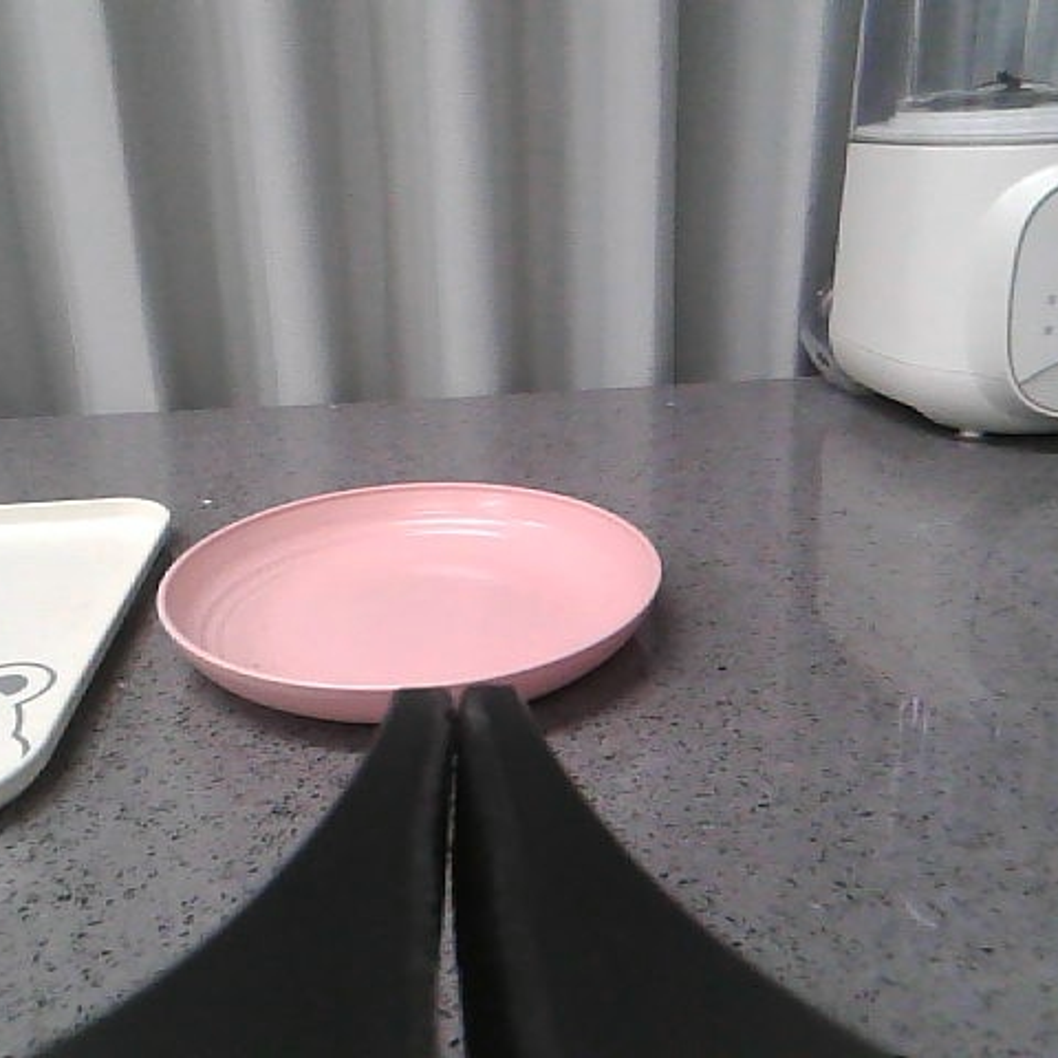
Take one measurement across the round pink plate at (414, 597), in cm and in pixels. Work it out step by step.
Physical span ~ 18.4 cm
Edge pixels: (173, 635), (657, 560)
Span in pixels = sqrt((657 - 173)**2 + (635 - 560)**2) = 490 px
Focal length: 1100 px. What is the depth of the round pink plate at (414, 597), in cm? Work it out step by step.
Distance = focal length * physical span / span in pixels = 1100 * 18.4 / 490 = 41.3 cm
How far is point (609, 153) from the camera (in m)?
0.760
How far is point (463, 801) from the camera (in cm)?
9.7
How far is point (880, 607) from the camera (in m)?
0.440
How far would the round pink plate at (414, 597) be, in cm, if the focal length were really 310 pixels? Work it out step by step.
Distance = focal length * physical span / span in pixels = 310 * 18.4 / 490 = 11.6 cm
